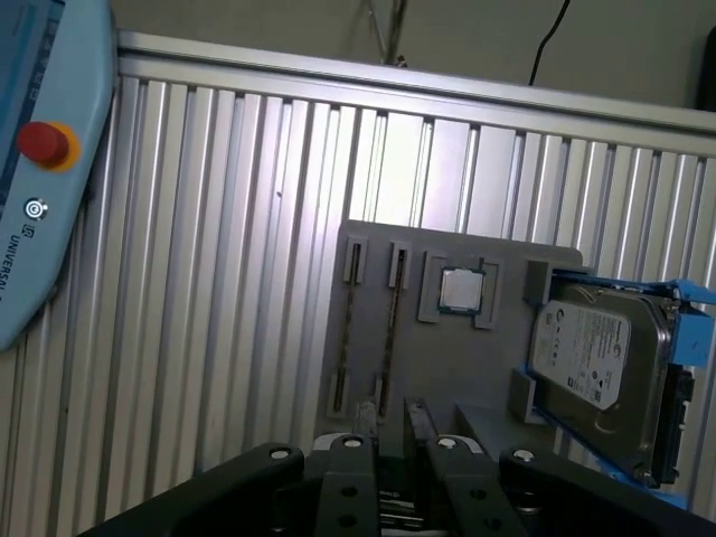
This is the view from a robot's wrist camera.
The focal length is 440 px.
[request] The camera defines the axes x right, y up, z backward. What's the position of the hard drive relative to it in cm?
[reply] [15.0, -5.5, -28.0]
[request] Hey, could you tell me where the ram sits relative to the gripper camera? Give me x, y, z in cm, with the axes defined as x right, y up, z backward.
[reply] [2.7, -4.7, -36.5]
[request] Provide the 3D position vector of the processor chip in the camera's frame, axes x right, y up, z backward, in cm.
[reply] [8.1, -1.3, -35.6]
